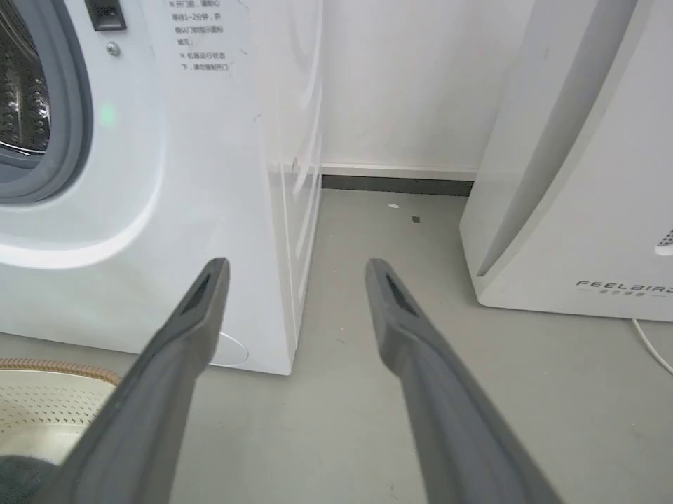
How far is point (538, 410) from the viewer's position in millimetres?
532

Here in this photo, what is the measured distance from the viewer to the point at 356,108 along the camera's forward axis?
29.68 inches

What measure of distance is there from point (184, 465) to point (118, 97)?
455 millimetres

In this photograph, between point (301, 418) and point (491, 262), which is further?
point (491, 262)

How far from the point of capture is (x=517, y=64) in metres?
0.515

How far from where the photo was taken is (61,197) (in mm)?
313

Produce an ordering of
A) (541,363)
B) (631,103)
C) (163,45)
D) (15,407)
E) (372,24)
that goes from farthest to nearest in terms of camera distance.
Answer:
(372,24) > (541,363) > (15,407) > (631,103) > (163,45)

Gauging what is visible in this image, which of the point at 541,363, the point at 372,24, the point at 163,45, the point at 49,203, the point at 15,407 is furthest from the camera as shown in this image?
the point at 372,24

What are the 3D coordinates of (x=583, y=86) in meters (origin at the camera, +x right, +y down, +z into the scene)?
(0.265, -0.179, 0.394)

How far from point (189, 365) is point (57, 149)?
1.016 feet

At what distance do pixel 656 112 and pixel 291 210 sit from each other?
37.9 centimetres

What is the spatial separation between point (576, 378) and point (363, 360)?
0.325 metres

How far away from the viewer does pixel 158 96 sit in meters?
0.217

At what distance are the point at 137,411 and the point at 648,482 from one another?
2.151ft

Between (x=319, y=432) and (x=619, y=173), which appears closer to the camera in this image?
(x=619, y=173)

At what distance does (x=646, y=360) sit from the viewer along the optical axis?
0.592 m

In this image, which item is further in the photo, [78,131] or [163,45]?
[78,131]

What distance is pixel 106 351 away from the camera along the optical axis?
1.751 feet

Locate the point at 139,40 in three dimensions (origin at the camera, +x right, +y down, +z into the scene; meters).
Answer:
(-0.130, -0.141, 0.209)

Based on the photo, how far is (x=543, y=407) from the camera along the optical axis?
0.535m

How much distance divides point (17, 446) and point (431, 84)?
0.933m

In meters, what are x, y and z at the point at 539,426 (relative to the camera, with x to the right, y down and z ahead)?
(0.285, 0.247, 0.516)

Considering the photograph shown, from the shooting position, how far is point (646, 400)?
548mm
